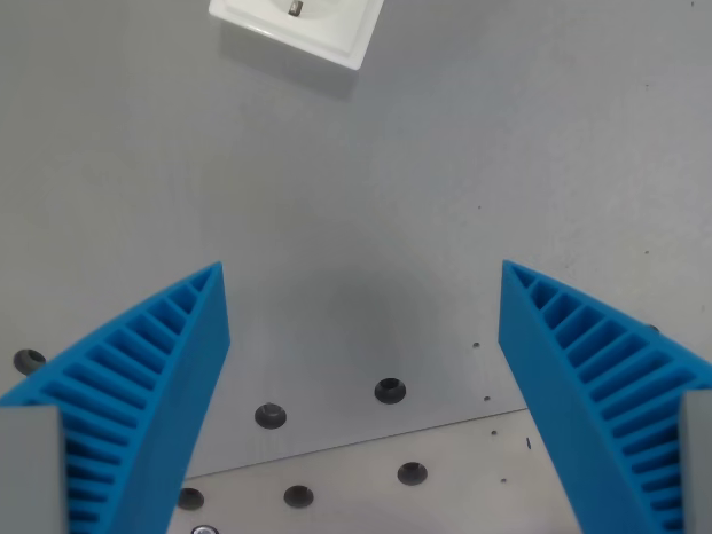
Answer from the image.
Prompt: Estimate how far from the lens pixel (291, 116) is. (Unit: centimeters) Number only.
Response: 32.6

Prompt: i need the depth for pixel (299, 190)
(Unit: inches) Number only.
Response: 13.4

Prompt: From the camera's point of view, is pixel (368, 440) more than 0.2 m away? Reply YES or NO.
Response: YES.

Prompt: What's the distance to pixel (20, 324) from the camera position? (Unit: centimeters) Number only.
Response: 36.9

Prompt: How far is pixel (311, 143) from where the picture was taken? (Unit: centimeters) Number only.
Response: 33.2

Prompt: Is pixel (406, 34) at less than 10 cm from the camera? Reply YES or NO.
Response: NO.

